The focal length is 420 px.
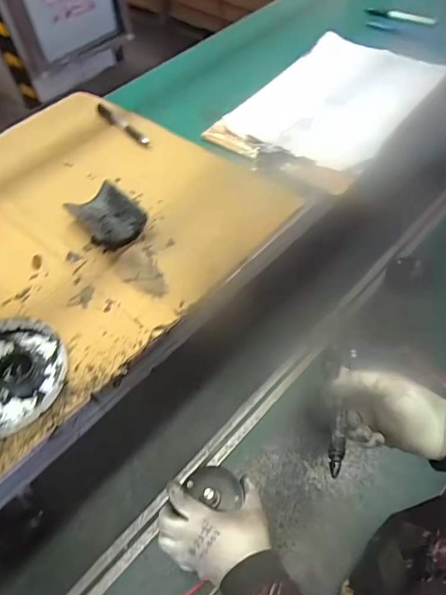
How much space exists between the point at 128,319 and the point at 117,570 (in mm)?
461

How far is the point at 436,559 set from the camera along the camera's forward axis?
13.14 inches

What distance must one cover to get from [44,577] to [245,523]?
39.7 centimetres

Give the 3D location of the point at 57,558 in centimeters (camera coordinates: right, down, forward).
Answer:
(-26.5, 41.8, 65.3)

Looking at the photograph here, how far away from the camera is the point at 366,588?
414 millimetres

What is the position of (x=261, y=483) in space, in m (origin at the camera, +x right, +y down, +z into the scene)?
(0.066, 0.317, 0.700)

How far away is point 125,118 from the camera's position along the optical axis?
0.67 meters

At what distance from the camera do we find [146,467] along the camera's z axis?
71.4 centimetres

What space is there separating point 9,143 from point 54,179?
0.449 ft

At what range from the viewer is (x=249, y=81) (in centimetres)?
89.0

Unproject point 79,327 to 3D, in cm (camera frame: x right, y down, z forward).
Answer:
(-14.7, 3.1, 42.7)

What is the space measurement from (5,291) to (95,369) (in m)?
0.16

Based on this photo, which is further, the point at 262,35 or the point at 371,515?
the point at 262,35

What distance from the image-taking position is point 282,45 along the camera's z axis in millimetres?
801

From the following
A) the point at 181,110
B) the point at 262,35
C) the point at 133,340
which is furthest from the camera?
the point at 181,110

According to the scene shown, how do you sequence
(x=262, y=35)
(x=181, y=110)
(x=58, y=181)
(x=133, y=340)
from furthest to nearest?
(x=181, y=110) > (x=262, y=35) > (x=58, y=181) > (x=133, y=340)

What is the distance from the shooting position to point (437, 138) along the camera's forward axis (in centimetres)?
91.0

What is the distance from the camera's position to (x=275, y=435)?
74.6cm

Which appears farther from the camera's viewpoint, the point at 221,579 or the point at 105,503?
the point at 105,503

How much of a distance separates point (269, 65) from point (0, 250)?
64.6 centimetres

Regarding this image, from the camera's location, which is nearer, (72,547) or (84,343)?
(84,343)

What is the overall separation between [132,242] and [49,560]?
534mm

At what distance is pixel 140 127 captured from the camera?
63.7 cm
